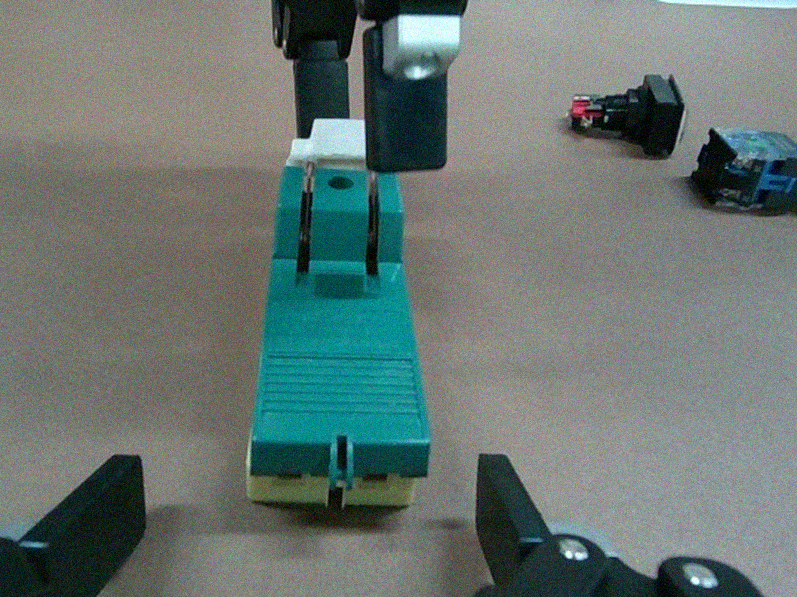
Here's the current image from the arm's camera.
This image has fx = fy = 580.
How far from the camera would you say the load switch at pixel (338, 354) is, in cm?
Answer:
approx. 15.4 cm
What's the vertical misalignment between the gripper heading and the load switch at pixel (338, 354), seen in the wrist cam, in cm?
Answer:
up 4.0 cm
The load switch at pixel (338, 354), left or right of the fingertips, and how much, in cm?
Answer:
right 0.8 cm
